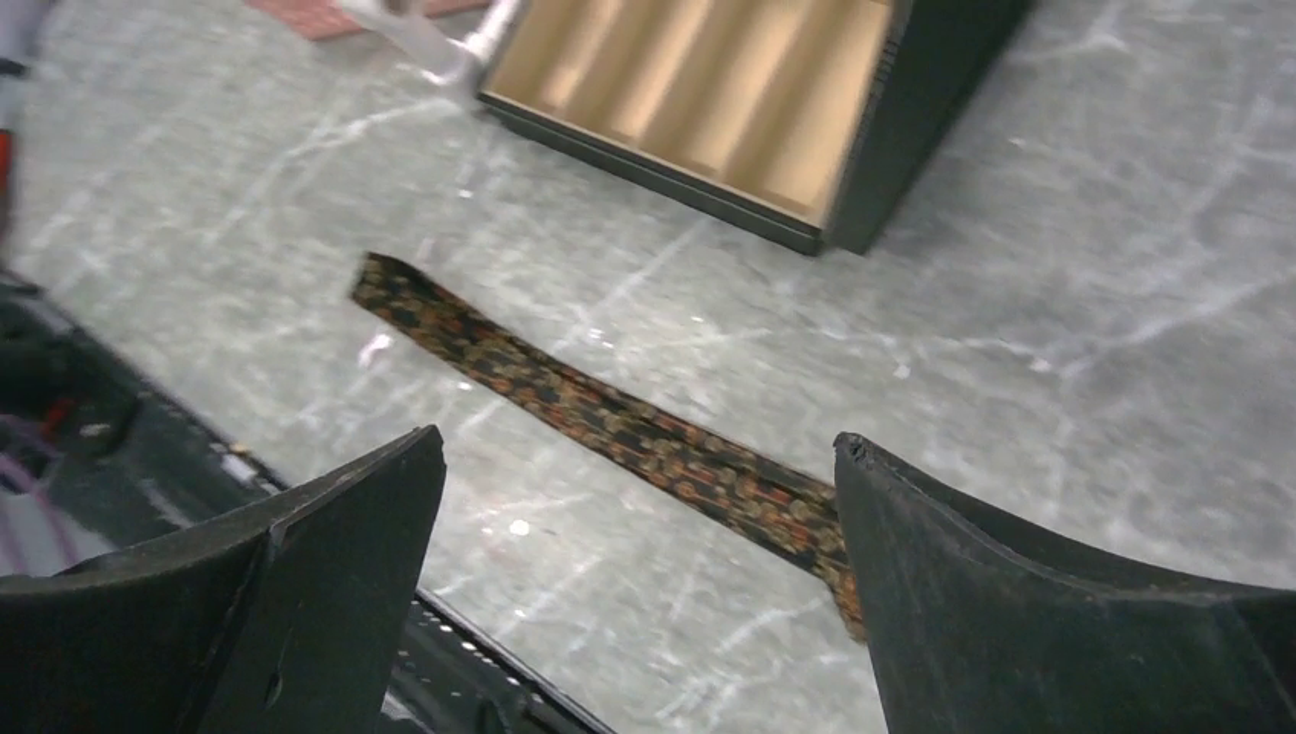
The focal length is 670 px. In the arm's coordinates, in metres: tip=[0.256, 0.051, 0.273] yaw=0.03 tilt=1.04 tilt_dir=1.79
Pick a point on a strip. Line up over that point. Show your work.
Strip: pixel (775, 505)
Going straight down, the gripper lands at: (782, 455)
Offset right in the picture ≈ -0.004 m
Offset up in the picture ≈ -0.029 m
Picture right, in the arm's axes = (cos(yaw), sin(yaw)) = (cos(0.03), sin(0.03)) = (1.000, 0.030)
Picture up, in the arm's axes = (-sin(yaw), cos(yaw)) = (-0.030, 1.000)
Move = offset right · picture right + offset up · picture up = -0.004 · (1.000, 0.030) + (-0.029) · (-0.030, 1.000) = (-0.003, -0.029) m
New position = tip + move = (0.256, 0.051) + (-0.003, -0.029) = (0.253, 0.022) m
Distance to move = √((-0.003)² + (-0.029)²) = 0.029 m
Lined up before moving (within 0.02 m)? 0.029 ≥ 0.02, so no
